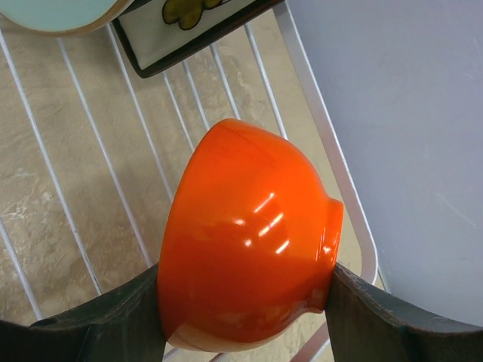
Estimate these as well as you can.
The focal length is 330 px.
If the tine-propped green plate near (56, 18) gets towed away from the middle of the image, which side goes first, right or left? left
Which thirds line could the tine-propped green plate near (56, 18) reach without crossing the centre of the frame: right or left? left
